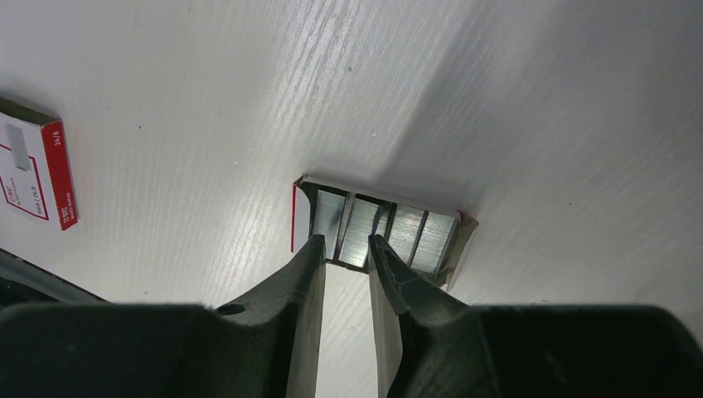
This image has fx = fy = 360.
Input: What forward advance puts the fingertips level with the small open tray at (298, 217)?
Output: 1.4 cm
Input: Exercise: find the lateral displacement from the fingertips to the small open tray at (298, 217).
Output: left by 2.2 cm
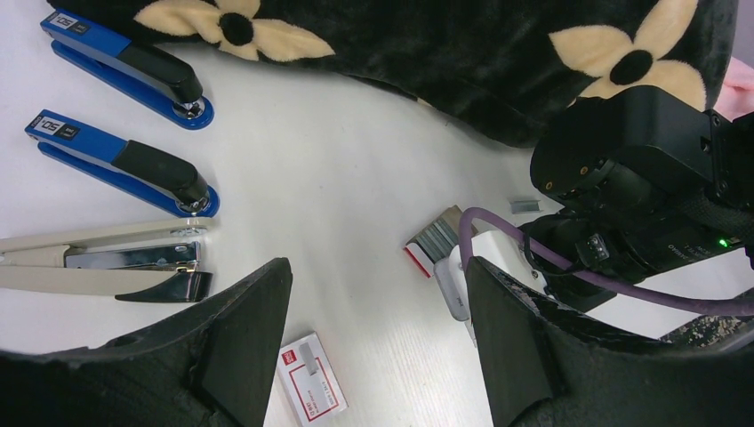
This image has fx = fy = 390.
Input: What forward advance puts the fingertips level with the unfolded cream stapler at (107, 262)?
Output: 8.5 cm
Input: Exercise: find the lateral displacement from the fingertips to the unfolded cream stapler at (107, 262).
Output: left by 21.9 cm
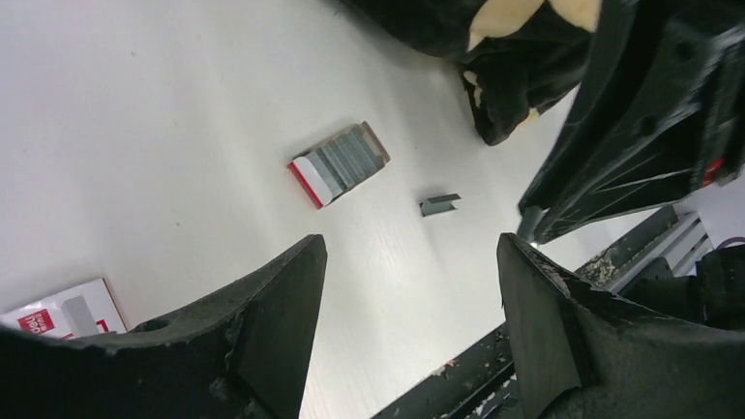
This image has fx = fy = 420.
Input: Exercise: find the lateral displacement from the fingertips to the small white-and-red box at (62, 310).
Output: left by 16.3 cm
